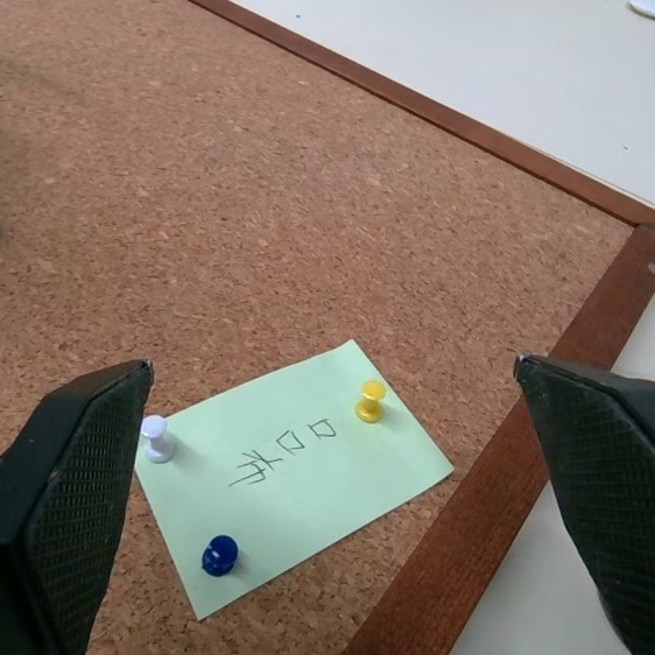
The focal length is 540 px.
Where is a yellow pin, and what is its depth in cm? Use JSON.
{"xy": [371, 399], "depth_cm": 14.6}
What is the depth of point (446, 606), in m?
0.122
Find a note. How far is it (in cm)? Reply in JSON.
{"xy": [296, 471], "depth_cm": 14.1}
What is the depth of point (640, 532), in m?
0.068
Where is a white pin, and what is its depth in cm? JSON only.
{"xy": [157, 440], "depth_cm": 13.8}
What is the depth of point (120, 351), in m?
0.159
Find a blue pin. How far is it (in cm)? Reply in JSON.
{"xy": [219, 556], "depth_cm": 12.0}
